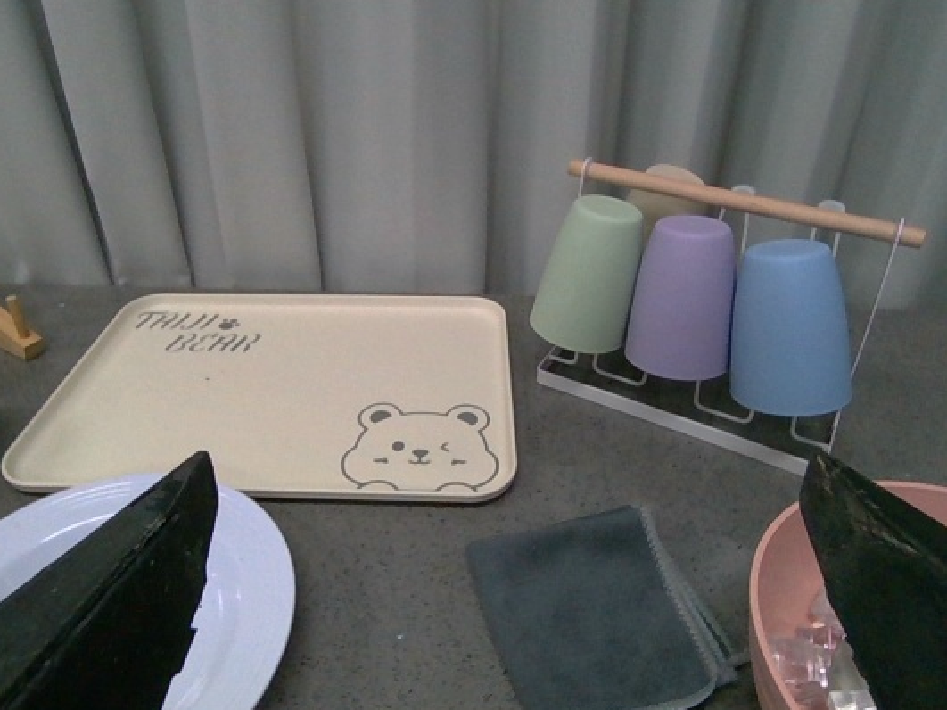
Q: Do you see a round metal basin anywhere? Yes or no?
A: No.
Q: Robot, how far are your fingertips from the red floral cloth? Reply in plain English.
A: I don't see the red floral cloth anywhere in the frame.
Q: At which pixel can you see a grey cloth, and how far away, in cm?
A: column 596, row 614, 40.6 centimeters
